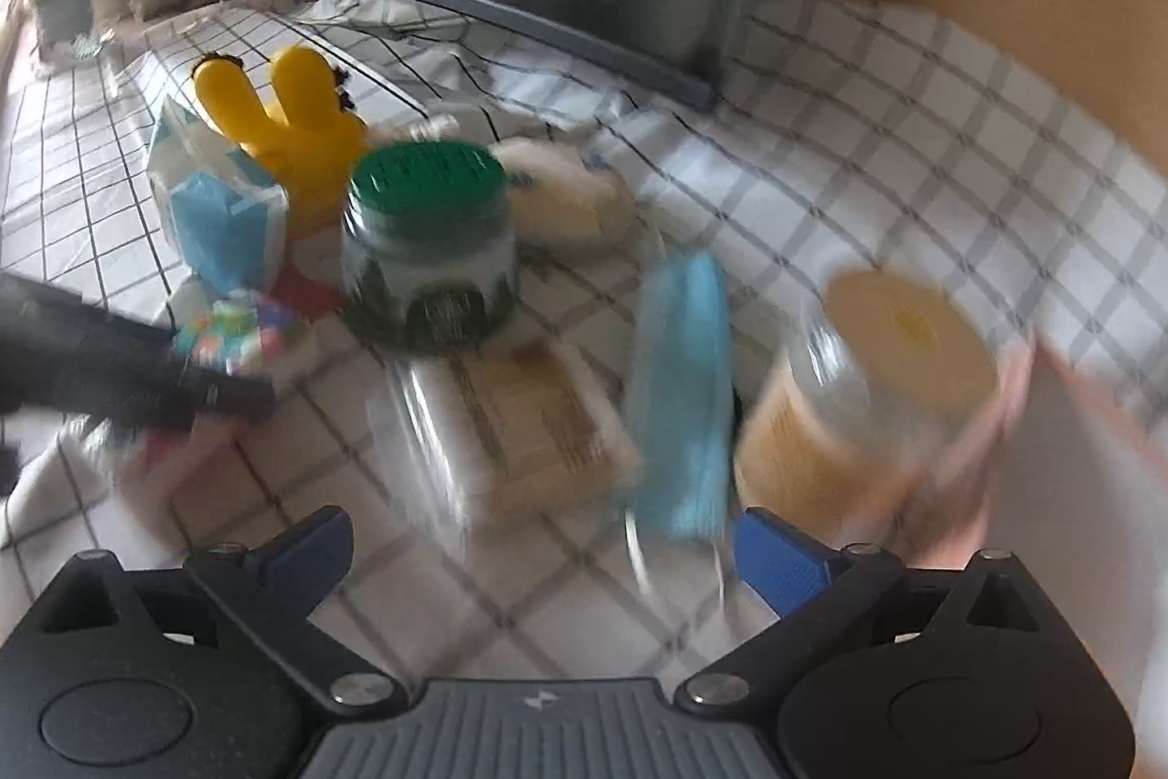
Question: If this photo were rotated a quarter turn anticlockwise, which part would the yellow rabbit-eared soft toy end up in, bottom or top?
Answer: Bottom

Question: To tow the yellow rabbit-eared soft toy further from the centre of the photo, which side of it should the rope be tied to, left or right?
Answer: Left

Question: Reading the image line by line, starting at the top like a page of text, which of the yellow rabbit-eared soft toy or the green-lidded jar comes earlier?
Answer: The yellow rabbit-eared soft toy

